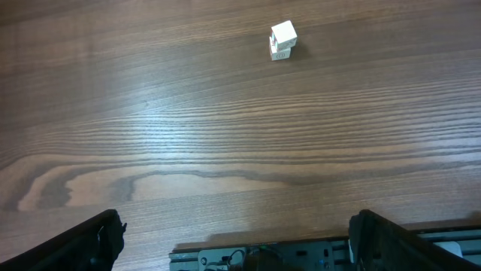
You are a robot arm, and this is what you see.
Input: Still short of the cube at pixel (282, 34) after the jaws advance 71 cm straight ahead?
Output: nope
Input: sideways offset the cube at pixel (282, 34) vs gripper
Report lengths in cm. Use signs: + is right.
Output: +6.3
